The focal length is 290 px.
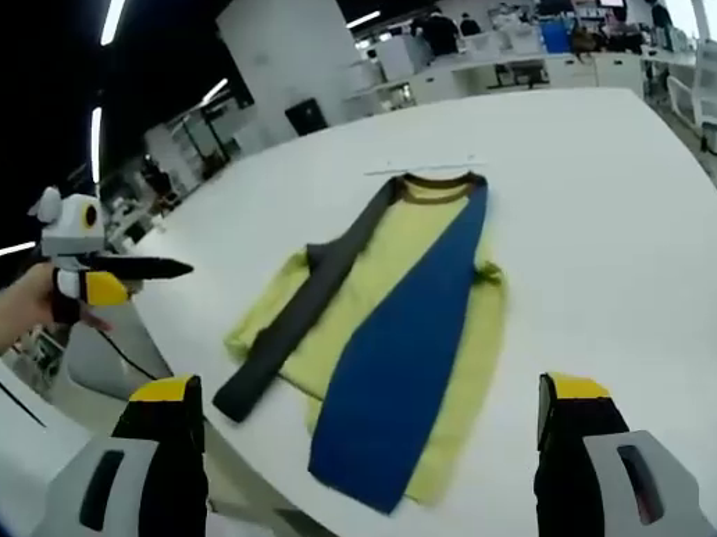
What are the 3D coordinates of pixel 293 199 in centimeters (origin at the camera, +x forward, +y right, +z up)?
(74.1, -17.0, 18.0)

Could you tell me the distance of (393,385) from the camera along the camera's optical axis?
0.235 m

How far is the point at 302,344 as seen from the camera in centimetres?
32.6

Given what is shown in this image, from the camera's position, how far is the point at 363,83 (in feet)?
7.842

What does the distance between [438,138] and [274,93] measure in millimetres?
3067

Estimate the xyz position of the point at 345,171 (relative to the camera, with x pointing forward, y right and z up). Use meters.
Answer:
(0.741, -0.036, 0.254)

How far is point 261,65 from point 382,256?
349.3 centimetres

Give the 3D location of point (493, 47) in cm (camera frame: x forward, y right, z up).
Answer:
(160.8, 103.3, 168.4)

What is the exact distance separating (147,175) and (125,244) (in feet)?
15.111

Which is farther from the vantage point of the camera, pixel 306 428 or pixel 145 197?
pixel 145 197

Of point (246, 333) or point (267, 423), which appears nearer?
point (267, 423)

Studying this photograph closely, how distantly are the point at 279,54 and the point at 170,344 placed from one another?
3.262 meters

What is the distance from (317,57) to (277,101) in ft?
2.407

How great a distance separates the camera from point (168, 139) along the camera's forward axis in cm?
510.9

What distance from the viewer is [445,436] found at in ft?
0.629

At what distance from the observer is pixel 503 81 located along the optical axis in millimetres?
3469

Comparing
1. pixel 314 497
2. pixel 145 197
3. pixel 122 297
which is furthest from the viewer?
pixel 145 197

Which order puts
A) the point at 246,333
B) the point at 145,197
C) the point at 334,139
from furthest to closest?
the point at 145,197, the point at 334,139, the point at 246,333

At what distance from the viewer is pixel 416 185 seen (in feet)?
1.607

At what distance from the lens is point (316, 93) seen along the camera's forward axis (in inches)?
105.38

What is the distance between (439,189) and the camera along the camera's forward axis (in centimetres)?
46.5

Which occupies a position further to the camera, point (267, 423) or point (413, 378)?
point (267, 423)

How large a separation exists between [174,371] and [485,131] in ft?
2.668
